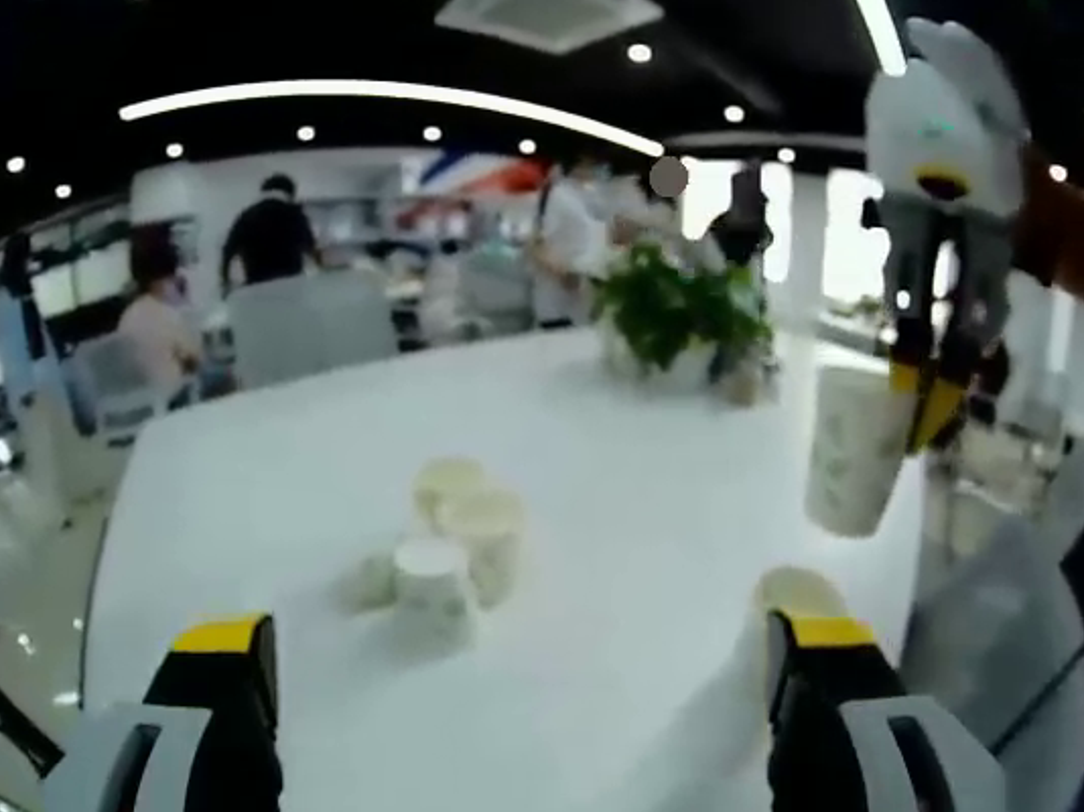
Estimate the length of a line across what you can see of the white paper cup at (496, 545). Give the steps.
Real size ~ 8.3 cm
Edges: (468, 493), (515, 579)
Size in pixels = sqrt((515 - 468)**2 + (579 - 493)**2) = 98 px
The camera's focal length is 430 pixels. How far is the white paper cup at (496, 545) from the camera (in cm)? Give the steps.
Depth = focal length * real size / size in pixels = 430 * 8.3 / 98 = 36.4 cm
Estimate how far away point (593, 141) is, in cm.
506.7
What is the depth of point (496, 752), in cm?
22.7
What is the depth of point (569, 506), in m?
0.494
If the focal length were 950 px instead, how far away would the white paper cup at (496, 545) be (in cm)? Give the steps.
Depth = focal length * real size / size in pixels = 950 * 8.3 / 98 = 80.5 cm
